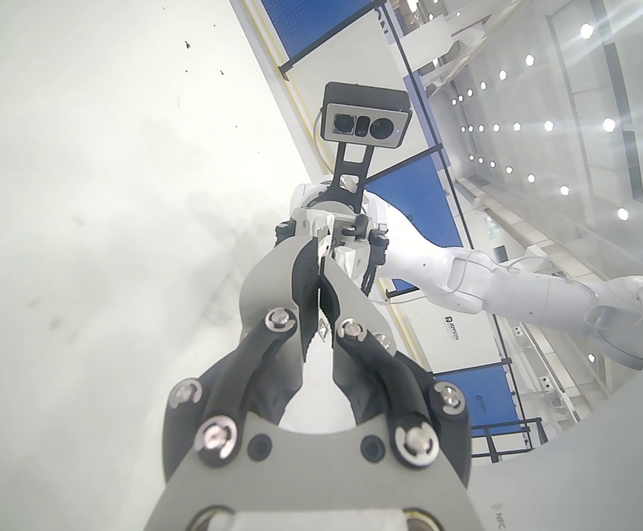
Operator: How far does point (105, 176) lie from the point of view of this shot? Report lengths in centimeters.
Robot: Roughly 21.4cm.
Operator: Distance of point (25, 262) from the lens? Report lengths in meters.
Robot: Maybe 0.150m.
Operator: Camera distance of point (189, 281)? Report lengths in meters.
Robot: It's about 0.261m away.
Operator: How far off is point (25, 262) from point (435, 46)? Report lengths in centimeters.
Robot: It's about 871.1cm.
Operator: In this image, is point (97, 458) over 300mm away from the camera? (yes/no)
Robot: no
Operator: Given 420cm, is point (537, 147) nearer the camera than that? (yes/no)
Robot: no
